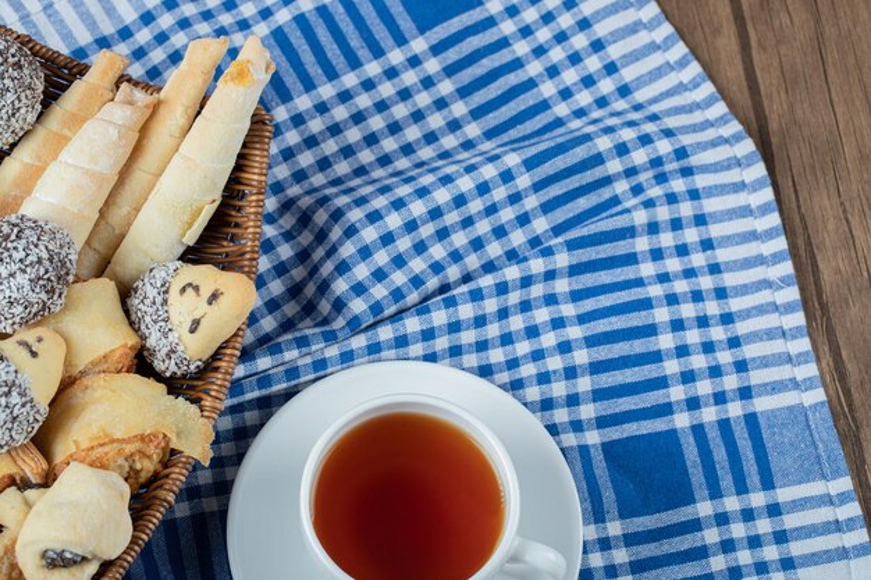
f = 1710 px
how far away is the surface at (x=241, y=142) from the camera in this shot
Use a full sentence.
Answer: From the lens, the surface at (x=241, y=142) is about 70.7cm away.
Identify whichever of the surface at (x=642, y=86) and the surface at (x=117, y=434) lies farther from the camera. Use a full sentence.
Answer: In terms of distance to the camera, between the surface at (x=642, y=86) and the surface at (x=117, y=434) the larger belongs to the surface at (x=642, y=86).
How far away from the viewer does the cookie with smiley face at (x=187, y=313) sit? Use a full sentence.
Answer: The cookie with smiley face at (x=187, y=313) is at a depth of 66.6cm.
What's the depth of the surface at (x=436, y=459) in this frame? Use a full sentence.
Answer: From the viewpoint of this photo, the surface at (x=436, y=459) is 72.1cm away.
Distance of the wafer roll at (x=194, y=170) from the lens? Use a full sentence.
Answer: As far as I can tell, the wafer roll at (x=194, y=170) is 69.6cm from the camera.
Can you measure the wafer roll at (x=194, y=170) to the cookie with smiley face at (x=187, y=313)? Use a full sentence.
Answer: The 3D distance between the wafer roll at (x=194, y=170) and the cookie with smiley face at (x=187, y=313) comes to 6.5cm.
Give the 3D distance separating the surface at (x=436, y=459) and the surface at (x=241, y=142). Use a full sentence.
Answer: As the crow flies, the surface at (x=436, y=459) to the surface at (x=241, y=142) is 15.6cm.
